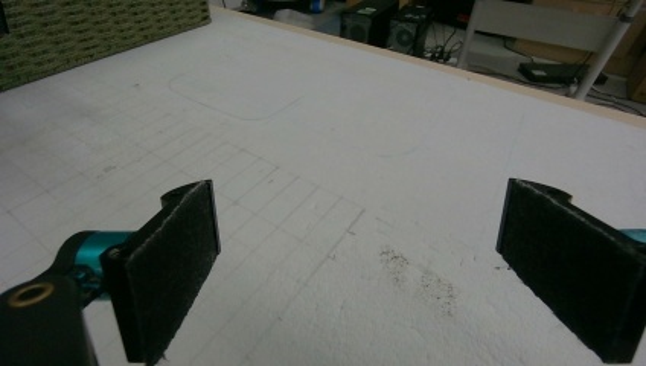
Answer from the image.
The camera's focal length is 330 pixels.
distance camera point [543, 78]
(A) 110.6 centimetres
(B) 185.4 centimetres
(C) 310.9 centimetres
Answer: B
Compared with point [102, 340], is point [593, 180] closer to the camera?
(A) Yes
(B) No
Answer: B
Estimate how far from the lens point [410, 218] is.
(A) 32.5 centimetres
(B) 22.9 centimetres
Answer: B
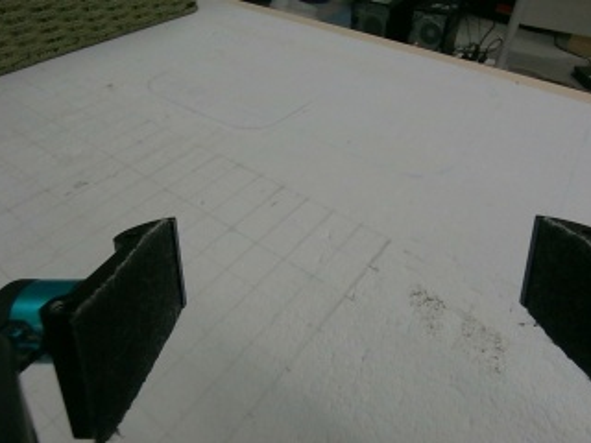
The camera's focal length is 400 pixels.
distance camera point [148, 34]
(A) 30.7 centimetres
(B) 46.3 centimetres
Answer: B
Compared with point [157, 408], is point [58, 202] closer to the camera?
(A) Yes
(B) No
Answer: B
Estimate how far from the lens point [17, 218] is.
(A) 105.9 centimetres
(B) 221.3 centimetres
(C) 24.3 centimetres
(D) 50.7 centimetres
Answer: C
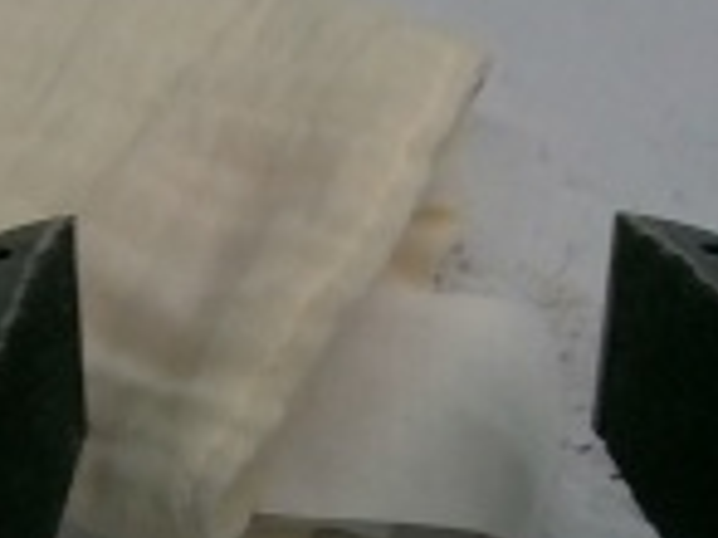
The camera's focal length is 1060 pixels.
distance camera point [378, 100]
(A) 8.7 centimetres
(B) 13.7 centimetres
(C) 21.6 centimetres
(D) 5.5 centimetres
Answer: B
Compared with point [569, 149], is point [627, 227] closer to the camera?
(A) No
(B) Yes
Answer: B
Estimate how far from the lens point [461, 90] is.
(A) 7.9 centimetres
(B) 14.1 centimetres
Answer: B
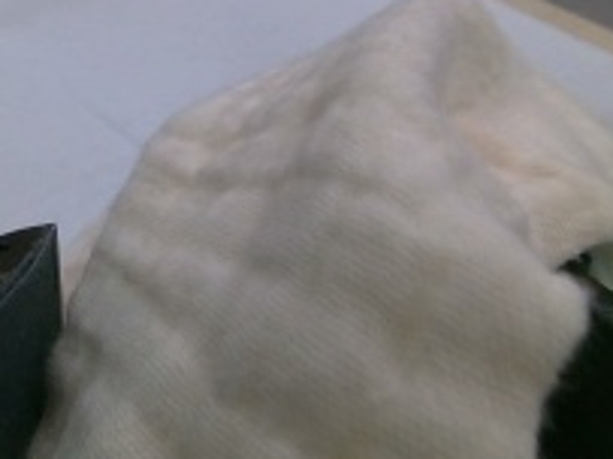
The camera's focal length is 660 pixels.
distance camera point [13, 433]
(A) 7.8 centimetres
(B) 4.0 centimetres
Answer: A
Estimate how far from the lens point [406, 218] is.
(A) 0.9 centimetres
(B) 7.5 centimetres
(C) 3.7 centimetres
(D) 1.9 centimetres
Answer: B
